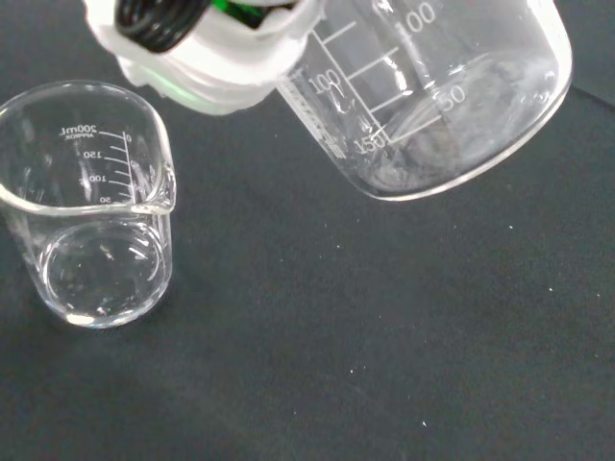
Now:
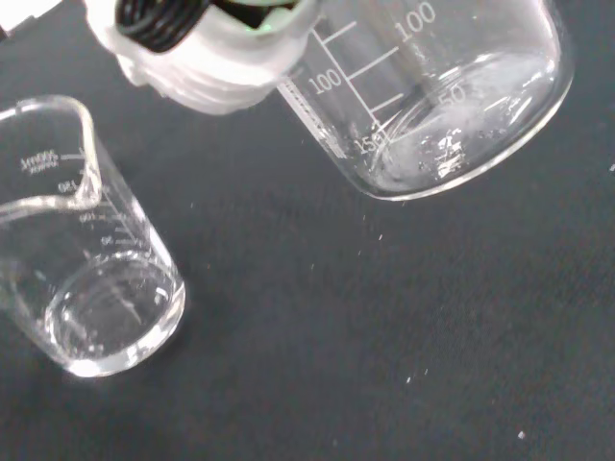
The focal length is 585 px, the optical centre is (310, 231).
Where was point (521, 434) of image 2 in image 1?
[424, 423]
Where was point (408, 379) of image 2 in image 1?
[351, 370]
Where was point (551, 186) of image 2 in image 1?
[466, 233]
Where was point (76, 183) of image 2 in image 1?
[101, 155]
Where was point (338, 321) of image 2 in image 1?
[302, 314]
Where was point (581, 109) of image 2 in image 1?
[496, 170]
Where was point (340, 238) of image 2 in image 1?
[306, 240]
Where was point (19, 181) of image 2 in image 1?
[52, 144]
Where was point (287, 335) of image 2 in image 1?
[260, 319]
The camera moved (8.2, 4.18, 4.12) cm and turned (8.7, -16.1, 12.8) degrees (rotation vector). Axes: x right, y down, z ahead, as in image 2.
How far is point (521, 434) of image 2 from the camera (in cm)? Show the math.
Match in image 1: (424, 423)
Lens distortion: small
Corrected for the turn = (424, 423) rotated by (-8.7, 16.1, -12.8) degrees = (684, 500)
Shift in x = 684 − 521 = 163 px
Pixels from centre = 684 − 310 = 374 px
Depth = (focal length × move right − pixels from centre × move ahead) / shift = (585 × 8.2 − 374 × 4.12) / 163 = (4797 − 1540.88) / 163 = 3256.12 / 163 = 20.0 cm
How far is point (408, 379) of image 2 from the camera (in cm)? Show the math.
Match in image 1: (351, 370)
Lens distortion: small
Corrected for the turn = (351, 370) rotated by (-8.7, 16.1, -12.8) degrees = (575, 448)
Shift in x = 575 − 408 = 167 px
Pixels from centre = 575 − 310 = 265 px
Depth = (focal length × move right − pixels from centre × move ahead) / shift = (585 × 8.2 − 265 × 4.12) / 167 = (4797 − 1091.8) / 167 = 3705.2 / 167 = 22.2 cm
